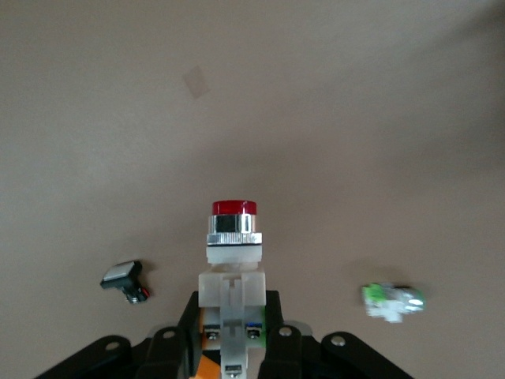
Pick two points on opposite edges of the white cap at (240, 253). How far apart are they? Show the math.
Physical size ≈ 2.5 cm
Endpoints: (207, 255), (261, 253)
Size in the image = sqrt((261 - 207)^2 + (255 - 253)^2) = 54 px
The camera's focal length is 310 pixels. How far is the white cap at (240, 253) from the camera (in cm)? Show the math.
Distance = focal length * physical size / size in the image = 310 * 2.5 / 54 = 14.4 cm
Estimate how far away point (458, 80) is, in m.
0.296
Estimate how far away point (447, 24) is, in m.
0.283
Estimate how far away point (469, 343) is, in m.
0.390
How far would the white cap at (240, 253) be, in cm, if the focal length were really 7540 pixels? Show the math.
Distance = focal length * physical size / size in the image = 7540 * 2.5 / 54 = 349.1 cm
